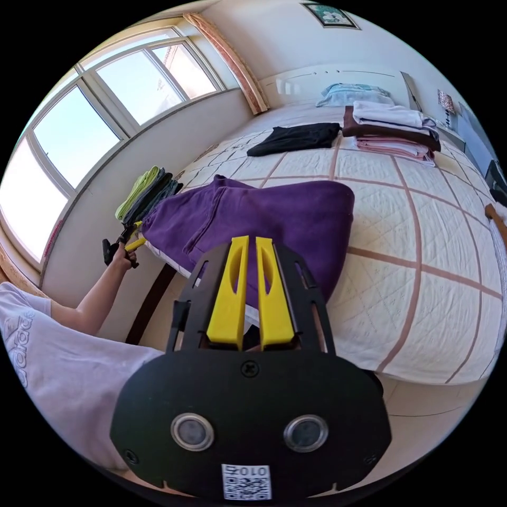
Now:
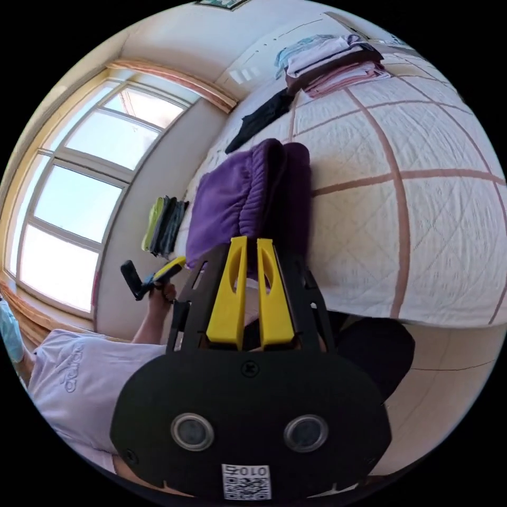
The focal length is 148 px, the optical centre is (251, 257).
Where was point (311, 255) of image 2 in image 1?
[333, 308]
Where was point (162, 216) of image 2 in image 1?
[150, 188]
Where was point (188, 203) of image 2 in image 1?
[181, 185]
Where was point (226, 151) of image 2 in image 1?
[248, 153]
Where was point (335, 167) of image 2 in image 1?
[373, 234]
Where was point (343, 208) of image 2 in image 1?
[373, 277]
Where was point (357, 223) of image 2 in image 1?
[381, 294]
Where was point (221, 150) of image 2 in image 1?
[237, 147]
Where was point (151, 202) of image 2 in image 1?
[144, 168]
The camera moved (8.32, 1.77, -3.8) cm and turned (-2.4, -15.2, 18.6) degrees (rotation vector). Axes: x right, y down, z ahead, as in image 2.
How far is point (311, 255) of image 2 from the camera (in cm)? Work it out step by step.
Match in image 1: (333, 308)
Lens distortion: too large to triangulate
Estimated depth ≈ 16.7 cm
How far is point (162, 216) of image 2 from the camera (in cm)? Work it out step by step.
Match in image 1: (150, 188)
Lens distortion: too large to triangulate
Estimated depth ≈ 68.5 cm
